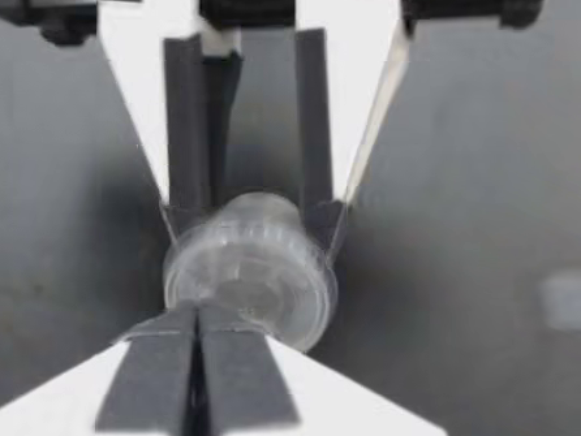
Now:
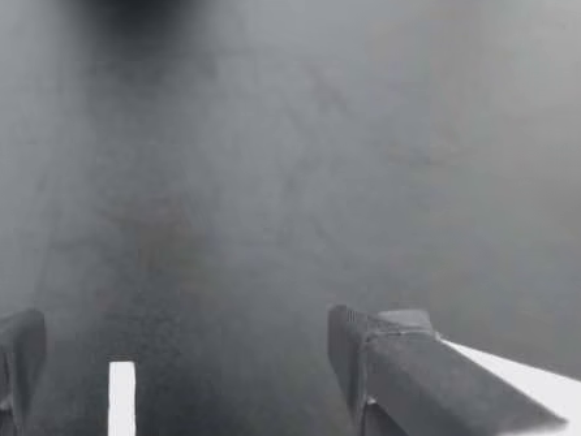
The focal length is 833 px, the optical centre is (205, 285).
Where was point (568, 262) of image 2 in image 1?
out of view
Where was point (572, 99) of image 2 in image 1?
out of view
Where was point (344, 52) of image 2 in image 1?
out of view
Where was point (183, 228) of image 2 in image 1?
hidden
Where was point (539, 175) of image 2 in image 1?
out of view
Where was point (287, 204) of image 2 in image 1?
[435, 142]
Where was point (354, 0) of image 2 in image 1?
out of view
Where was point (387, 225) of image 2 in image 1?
[555, 170]
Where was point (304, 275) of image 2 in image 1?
[457, 227]
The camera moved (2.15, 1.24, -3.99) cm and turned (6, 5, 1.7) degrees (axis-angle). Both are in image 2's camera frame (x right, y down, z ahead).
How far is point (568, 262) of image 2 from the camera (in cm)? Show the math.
Match in image 1: out of view, so can't triangulate
Estimated depth ≈ 34.1 cm
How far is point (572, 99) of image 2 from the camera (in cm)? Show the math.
Match in image 1: out of view, so can't triangulate
Estimated depth ≈ 40.8 cm
